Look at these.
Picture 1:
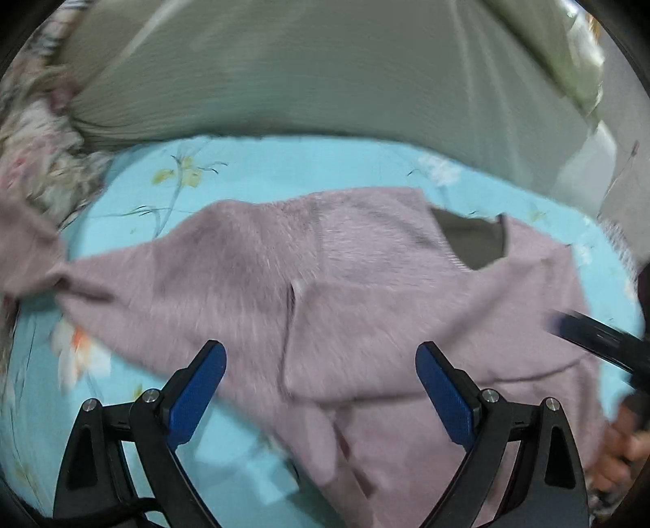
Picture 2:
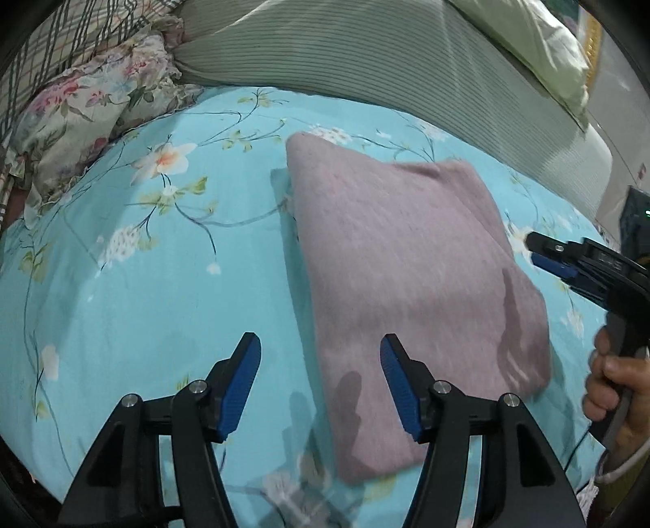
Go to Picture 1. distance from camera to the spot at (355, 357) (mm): 180
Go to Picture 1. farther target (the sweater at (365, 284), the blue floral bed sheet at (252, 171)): blue floral bed sheet
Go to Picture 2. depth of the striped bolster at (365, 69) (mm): 363
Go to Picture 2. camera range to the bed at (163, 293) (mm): 168
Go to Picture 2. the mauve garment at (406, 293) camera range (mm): 158
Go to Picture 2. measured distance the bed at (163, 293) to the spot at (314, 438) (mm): 150
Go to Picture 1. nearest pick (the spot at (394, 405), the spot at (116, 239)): spot at (394, 405)
